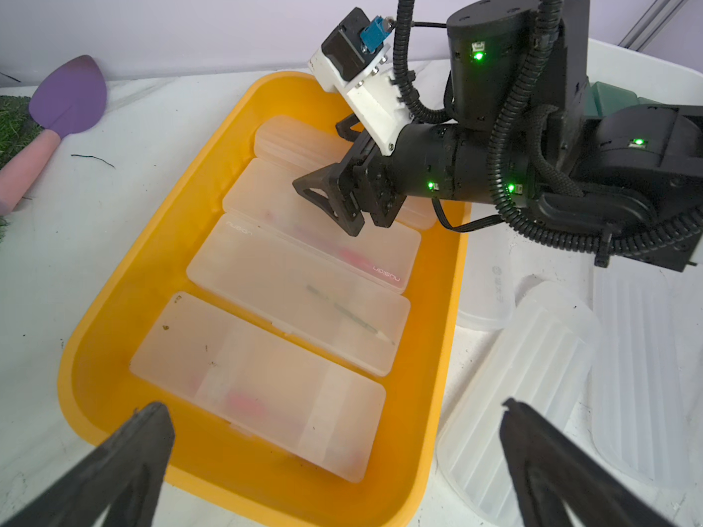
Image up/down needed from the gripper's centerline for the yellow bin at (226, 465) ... down
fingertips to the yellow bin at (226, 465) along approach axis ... 69 mm
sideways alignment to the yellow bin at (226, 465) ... left by 76 mm
